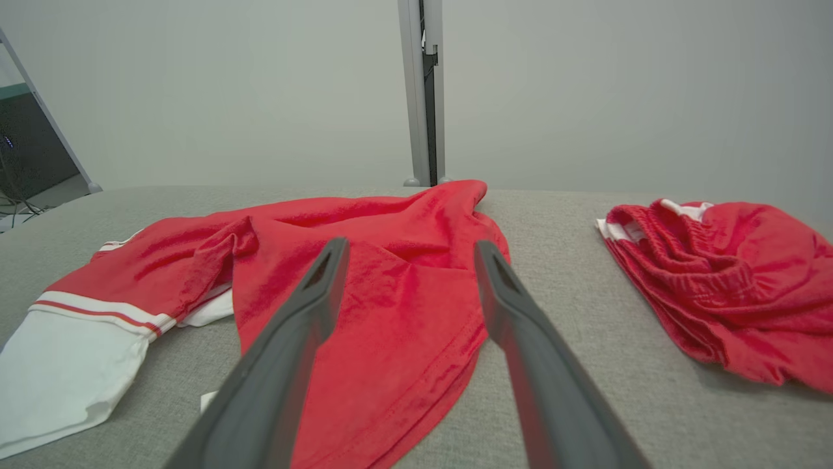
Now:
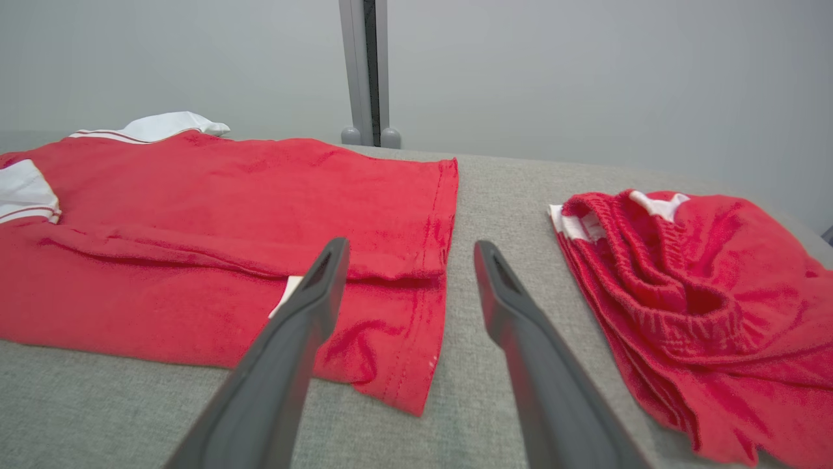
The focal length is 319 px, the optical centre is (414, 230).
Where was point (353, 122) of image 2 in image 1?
[414, 174]
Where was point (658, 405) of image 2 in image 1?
[697, 348]
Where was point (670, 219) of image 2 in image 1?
[698, 219]
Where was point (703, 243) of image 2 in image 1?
[728, 236]
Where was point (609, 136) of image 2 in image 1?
[651, 173]
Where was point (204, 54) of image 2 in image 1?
[298, 127]
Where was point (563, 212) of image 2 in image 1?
[608, 220]
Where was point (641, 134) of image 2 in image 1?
[683, 170]
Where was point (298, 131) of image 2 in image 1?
[368, 184]
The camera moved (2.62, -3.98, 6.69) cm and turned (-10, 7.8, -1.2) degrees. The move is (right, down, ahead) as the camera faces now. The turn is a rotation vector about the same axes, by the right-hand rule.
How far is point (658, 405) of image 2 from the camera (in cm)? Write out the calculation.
In image 1: (697, 348)
Lens distortion: too large to triangulate
Depth by eye ≈ 13.4 cm
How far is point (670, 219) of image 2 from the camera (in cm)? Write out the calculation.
In image 1: (698, 219)
Lens distortion: too large to triangulate
Depth by eye ≈ 18.8 cm
